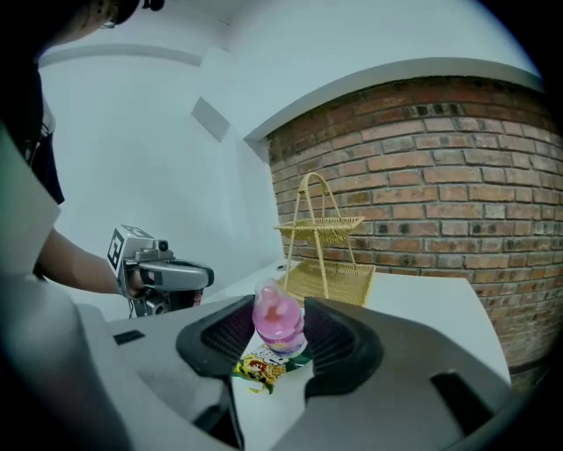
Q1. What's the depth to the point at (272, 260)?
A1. It's 72.0 centimeters away.

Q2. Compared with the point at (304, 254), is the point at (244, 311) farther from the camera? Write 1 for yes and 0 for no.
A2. 0

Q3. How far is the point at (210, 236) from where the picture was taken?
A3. It's 59.4 centimeters away.

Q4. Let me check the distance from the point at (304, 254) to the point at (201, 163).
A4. They're about 70.5 centimeters apart.

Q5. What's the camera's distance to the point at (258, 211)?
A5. The point at (258, 211) sits about 66.7 centimeters away.

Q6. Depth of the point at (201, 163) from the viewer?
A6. Roughly 56.6 centimeters.

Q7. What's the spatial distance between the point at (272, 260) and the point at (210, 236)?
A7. I get 34.2 centimeters.

